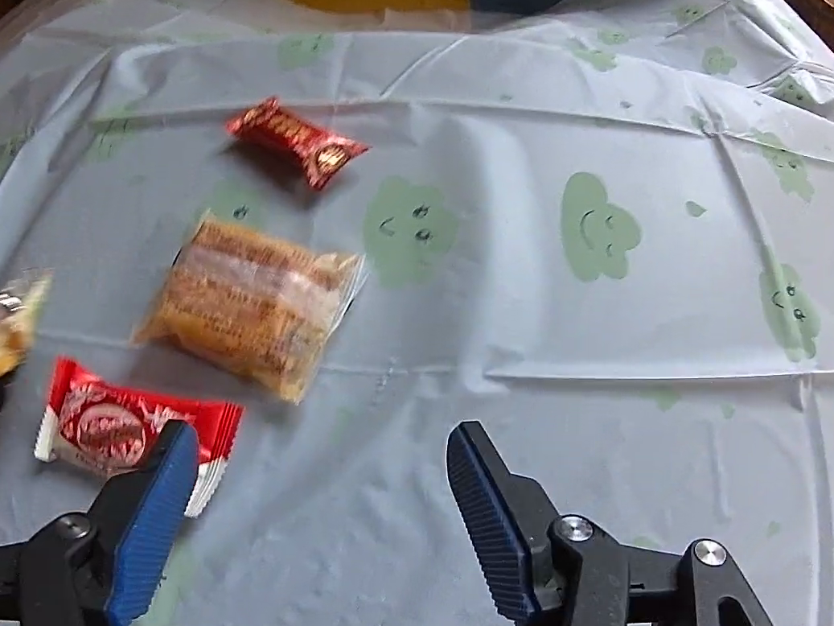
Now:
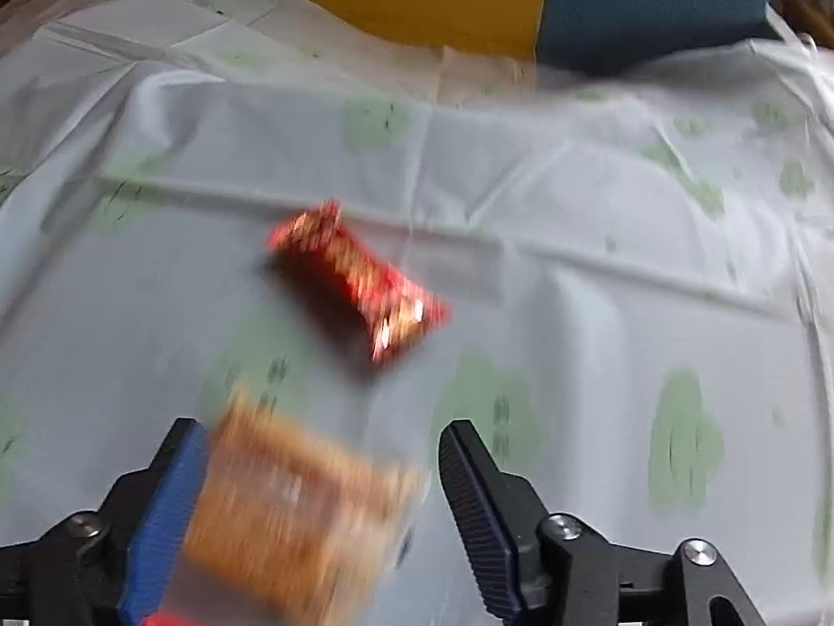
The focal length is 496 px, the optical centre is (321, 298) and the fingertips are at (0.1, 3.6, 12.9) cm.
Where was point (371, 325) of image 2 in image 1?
[306, 163]
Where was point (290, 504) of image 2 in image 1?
[249, 279]
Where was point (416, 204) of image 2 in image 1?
[339, 92]
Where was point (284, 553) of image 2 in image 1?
[246, 314]
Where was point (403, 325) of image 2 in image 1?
[332, 161]
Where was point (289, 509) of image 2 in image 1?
[249, 282]
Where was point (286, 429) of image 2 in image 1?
[244, 231]
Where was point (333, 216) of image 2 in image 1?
[273, 104]
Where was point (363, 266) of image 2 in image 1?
[298, 128]
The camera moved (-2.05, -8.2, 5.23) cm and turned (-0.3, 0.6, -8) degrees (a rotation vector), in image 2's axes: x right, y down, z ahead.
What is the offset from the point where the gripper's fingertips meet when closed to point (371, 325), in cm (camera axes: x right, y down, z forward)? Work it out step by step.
In image 1: (306, 163)
Lens distortion: small
Without the rotation = (306, 163) rotated by (0.3, -0.6, 8) degrees = (320, 159)
Disparity in y = 159 − 325 = -166 px
Pixels from centre = 159 − 298 = -139 px
Depth = (focal length × move down − pixels from centre × move ahead) ÷ disparity = (496 × (-8.2) − (-139) × 5.23) ÷ (-166) = (-4067.2 − (-726.97)) ÷ (-166) = -3340.23 ÷ (-166) = 20.1 cm
Right of the camera = (x − centre x) × depth ÷ focal length = (371 − 321) × 20.1 ÷ 496 = 2.0 cm
Down from the camera = (y − centre y) × depth ÷ focal length = (325 − 298) × 20.1 ÷ 496 = 1.1 cm
Offset = (right, down, depth) − fingertips = (2.0, 1.1, 20.1) − (0.1, 3.6, 12.9) = (1.9, -2.5, 7.2) cm
Between the fingers? no
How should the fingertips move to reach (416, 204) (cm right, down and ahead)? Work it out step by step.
In image 1: (339, 92)
Lens distortion: too large to triangulate
Estimated depth ≈ 24.2 cm
Right of the camera = (x − centre x) × depth ÷ focal length = (416 − 321) × 24.2 ÷ 496 = 4.6 cm
Down from the camera = (y − centre y) × depth ÷ focal length = (204 − 298) × 24.2 ÷ 496 = -4.6 cm
Offset = (right, down, depth) − fingertips = (4.6, -4.6, 24.2) − (0.1, 3.6, 12.9) = (4.5, -8.2, 11.3) cm
Between the fingers? no
